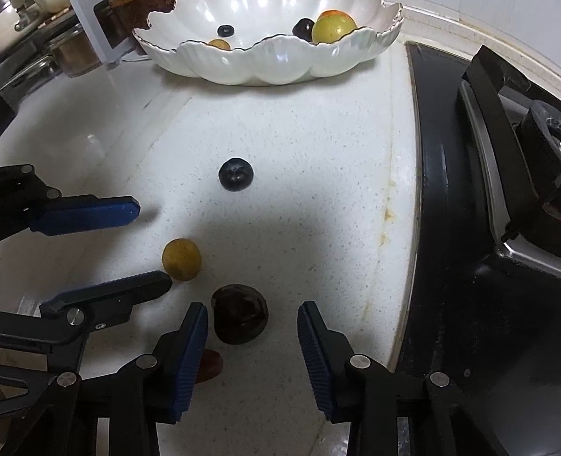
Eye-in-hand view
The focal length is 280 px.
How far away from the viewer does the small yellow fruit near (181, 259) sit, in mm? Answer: 136 mm.
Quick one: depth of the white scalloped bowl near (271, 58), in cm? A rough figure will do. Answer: 17 cm.
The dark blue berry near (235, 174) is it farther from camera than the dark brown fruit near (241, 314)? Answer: Yes.
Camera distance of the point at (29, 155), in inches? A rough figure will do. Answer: 9 in.
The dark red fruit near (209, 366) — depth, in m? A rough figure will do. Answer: 0.11 m.
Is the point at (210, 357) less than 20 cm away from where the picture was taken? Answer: Yes.
